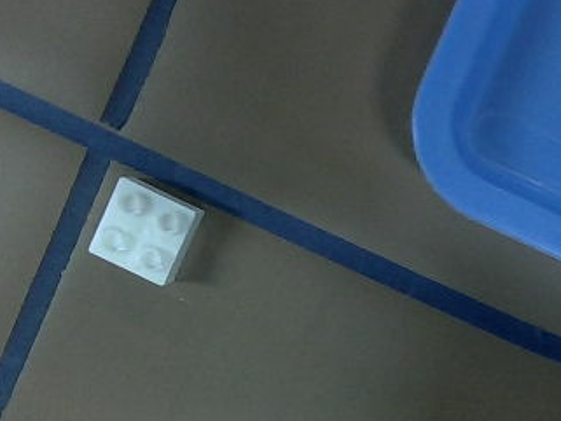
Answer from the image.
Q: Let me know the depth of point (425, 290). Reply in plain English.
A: Point (425, 290) appears at a camera distance of 31.1 centimeters.
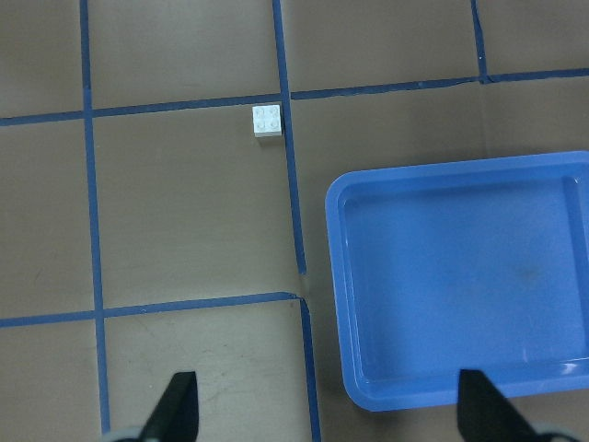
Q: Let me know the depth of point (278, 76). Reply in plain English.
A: Point (278, 76) appears at a camera distance of 52.7 centimeters.
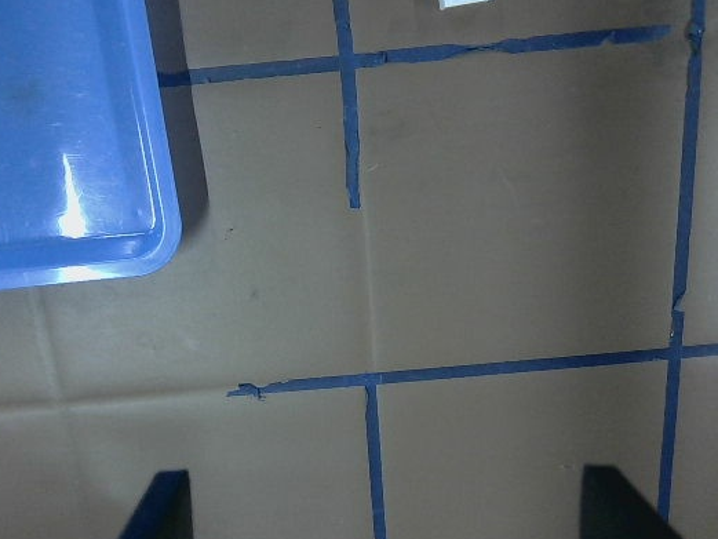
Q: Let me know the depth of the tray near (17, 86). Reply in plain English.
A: The tray near (17, 86) appears at a camera distance of 42.8 centimeters.
